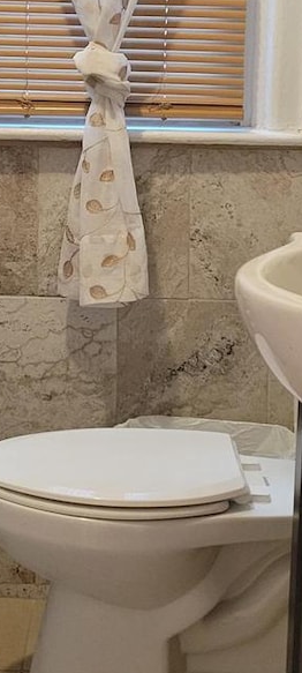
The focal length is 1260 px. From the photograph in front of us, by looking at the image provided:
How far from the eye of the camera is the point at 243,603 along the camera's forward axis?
2.13 meters

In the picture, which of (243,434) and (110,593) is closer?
(110,593)

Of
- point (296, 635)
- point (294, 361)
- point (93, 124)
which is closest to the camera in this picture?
point (294, 361)

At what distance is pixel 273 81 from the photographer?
2486 millimetres

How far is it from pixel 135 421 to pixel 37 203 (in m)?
0.48

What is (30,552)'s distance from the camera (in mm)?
2002

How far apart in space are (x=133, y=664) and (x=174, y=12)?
4.10 feet

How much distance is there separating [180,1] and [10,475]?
1040 millimetres

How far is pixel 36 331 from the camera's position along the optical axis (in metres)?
2.58

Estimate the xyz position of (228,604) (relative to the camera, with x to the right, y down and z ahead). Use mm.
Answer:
(129, 444, 2141)

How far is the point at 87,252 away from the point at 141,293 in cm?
13

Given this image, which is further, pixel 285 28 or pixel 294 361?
pixel 285 28

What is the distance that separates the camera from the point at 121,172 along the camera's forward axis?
7.95ft

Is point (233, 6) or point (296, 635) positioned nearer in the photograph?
point (296, 635)

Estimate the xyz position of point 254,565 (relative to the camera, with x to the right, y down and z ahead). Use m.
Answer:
(0.17, 0.37, 2.10)

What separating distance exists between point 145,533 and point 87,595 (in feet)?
0.63

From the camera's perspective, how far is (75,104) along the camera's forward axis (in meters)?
2.52

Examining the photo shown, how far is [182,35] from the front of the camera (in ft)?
8.20

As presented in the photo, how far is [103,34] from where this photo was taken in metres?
2.41

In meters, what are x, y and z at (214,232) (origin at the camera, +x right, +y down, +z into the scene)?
(0.13, -0.21, 2.53)

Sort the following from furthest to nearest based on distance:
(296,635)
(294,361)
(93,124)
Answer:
(93,124) > (296,635) > (294,361)

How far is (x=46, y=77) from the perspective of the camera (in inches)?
99.0

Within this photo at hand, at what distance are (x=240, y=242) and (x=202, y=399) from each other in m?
0.33
